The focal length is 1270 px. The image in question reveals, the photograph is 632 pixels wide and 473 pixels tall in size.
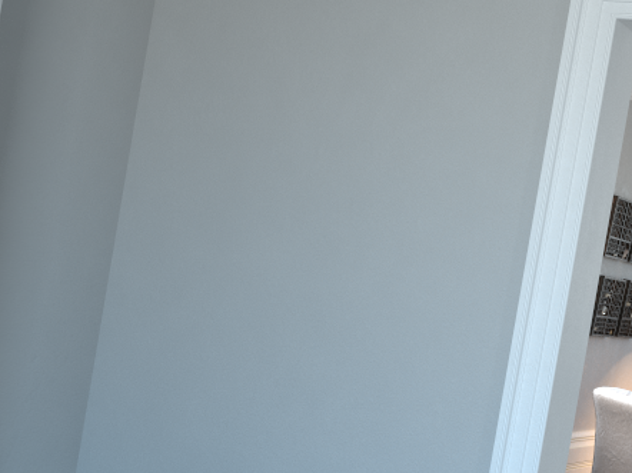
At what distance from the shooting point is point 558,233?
3.53 m

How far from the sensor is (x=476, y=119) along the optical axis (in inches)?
146

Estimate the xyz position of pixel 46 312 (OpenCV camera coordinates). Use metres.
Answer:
(-0.87, 0.25, 4.17)

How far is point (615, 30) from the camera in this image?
352cm

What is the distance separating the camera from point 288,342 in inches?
157

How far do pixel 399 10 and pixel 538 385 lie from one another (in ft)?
4.02

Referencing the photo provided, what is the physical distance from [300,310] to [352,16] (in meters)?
0.93

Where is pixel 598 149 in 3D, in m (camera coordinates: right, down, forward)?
(0.79, -0.25, 3.53)

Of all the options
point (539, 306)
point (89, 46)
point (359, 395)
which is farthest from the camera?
point (89, 46)

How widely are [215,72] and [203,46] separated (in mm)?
104

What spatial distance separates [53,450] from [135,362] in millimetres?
398

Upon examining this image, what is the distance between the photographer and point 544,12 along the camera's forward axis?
3639 millimetres

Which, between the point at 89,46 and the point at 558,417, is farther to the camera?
the point at 89,46

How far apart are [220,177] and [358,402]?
0.89 metres

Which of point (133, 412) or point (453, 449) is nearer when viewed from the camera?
point (453, 449)

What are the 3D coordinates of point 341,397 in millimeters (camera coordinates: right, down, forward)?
(77, 495, 3870)

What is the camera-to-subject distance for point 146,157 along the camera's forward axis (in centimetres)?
436

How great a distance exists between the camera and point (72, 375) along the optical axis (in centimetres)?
431

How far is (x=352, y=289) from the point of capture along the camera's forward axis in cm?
389

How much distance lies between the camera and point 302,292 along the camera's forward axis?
13.1 ft

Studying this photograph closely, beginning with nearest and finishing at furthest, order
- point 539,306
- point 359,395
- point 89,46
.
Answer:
point 539,306 < point 359,395 < point 89,46

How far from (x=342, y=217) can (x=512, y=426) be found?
0.85 m
